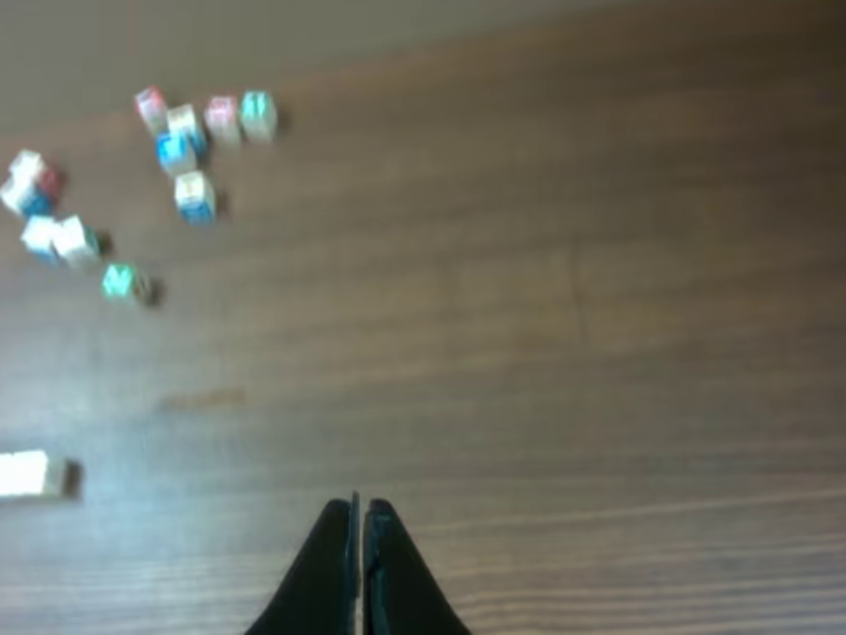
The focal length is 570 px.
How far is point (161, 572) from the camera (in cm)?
44.4
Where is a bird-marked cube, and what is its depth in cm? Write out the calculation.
Pixel: (194, 194)
Edge pixels: (194, 171), (194, 223)
Apparent size = 223 - 171 = 52 px
Actual size ≈ 5.1 cm
Depth = focal length × actual size / apparent size = 570 × 5.1 / 52 = 55.9 cm
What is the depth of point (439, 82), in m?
0.61
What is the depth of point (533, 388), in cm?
45.5
